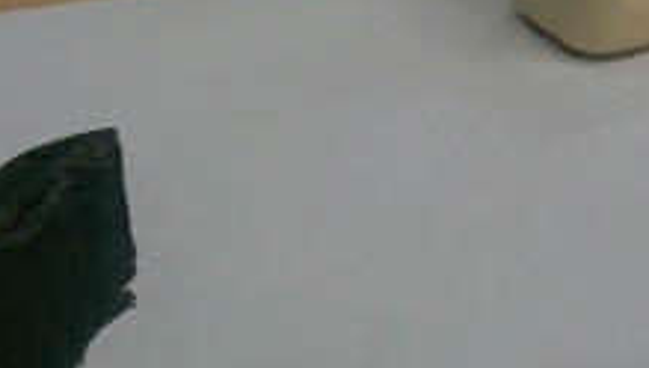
depth at point column 167, row 4 - 397 mm.
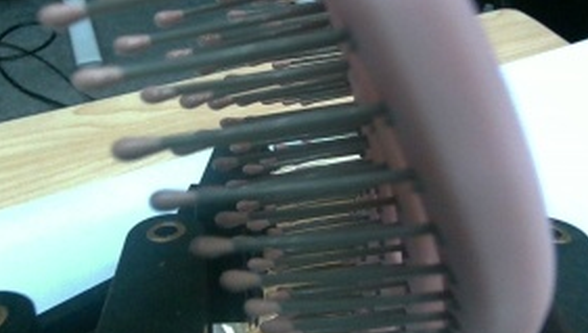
depth at point column 555, row 89 - 384 mm.
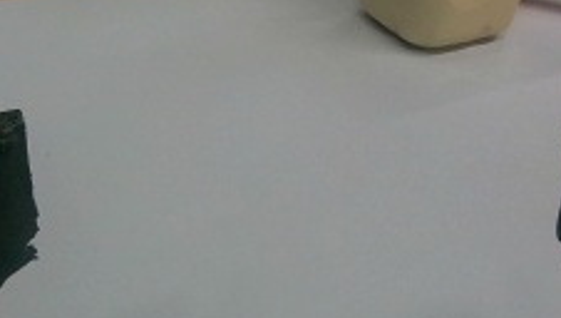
depth at point column 465, row 296 - 202 mm.
